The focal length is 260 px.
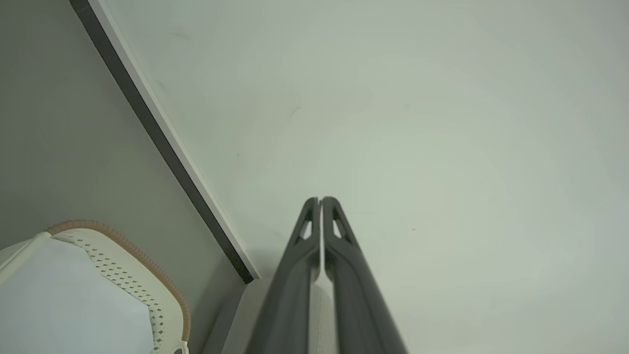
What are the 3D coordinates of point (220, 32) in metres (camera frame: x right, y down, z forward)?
(-0.185, -0.285, 0.507)

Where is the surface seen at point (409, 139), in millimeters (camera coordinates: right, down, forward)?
(217, -85, 588)

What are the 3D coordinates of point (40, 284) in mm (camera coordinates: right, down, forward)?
(-366, 143, 317)

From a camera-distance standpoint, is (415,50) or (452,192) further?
(452,192)

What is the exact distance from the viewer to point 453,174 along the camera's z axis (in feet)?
2.046

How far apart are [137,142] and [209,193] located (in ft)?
0.694

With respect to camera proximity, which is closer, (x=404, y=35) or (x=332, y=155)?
(x=404, y=35)

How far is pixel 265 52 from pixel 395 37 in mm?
255

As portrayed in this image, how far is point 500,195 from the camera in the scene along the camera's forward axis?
640mm

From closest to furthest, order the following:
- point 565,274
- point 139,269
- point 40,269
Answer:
1. point 40,269
2. point 139,269
3. point 565,274

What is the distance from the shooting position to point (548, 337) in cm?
92.5

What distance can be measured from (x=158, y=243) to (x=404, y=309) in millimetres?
832

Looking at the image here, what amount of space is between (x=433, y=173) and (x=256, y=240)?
547 millimetres

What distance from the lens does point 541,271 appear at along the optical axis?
2.488 feet

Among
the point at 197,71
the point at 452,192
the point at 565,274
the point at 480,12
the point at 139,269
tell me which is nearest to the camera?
the point at 139,269

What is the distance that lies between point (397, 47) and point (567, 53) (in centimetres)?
32.5

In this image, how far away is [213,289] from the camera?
2.457 ft

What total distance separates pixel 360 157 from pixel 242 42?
355 millimetres

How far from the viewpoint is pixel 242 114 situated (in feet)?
1.934

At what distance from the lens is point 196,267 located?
70.0 centimetres

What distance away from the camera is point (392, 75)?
1.711 ft

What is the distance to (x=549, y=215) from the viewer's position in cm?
65.4

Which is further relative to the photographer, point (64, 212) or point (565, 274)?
point (565, 274)
